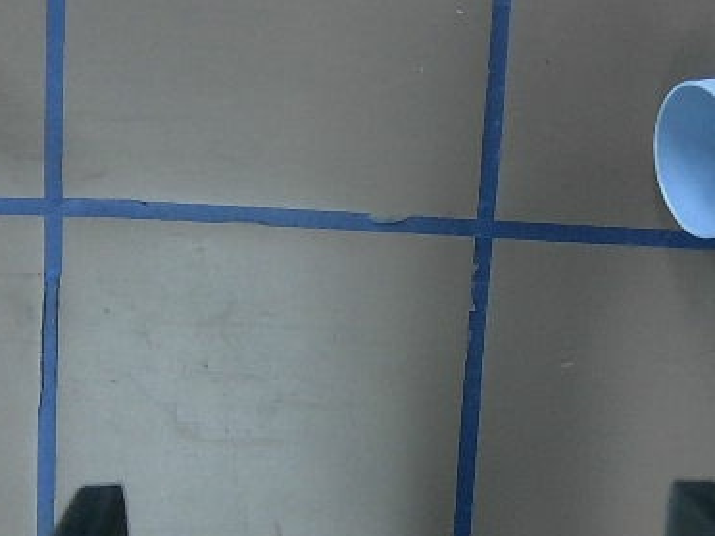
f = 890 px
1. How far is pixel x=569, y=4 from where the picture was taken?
48.7 cm.
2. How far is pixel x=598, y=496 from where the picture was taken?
49.7 cm.
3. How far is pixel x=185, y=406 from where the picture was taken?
49.1 cm.
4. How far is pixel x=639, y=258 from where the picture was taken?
49.3 cm.
